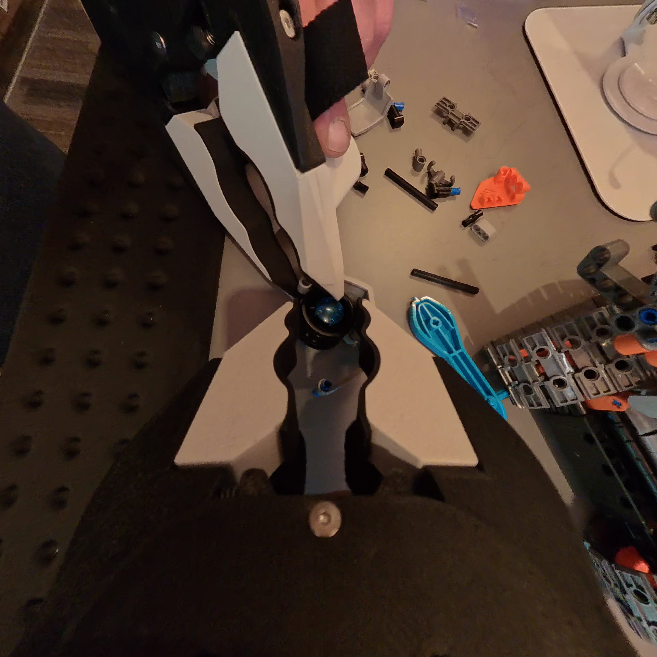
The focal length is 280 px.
Query: What's the distance between the shiny blue dome at (325,313) and the black dimpled panel at (106,283)?
a: 122 mm
b: 34 mm
c: 65 mm
d: 230 mm
Result: a
Query: whether the black dimpled panel at (106,283) is farther from the viewer than the white tray at (575,117)
a: No
b: Yes
Result: a
Query: Is the shiny blue dome at (325,313) in excess of 200 mm from the lens?
a: No
b: Yes
Result: a
Query: What's the range from the camera to the grey table at (387,242)?
a: 35 mm
b: 62 mm
c: 110 mm
d: 195 mm
Result: d
Query: Which has the lower depth value, the grey-and-orange brick model at (568,365) or pixel (519,174)?
a: the grey-and-orange brick model at (568,365)
b: pixel (519,174)
Result: a
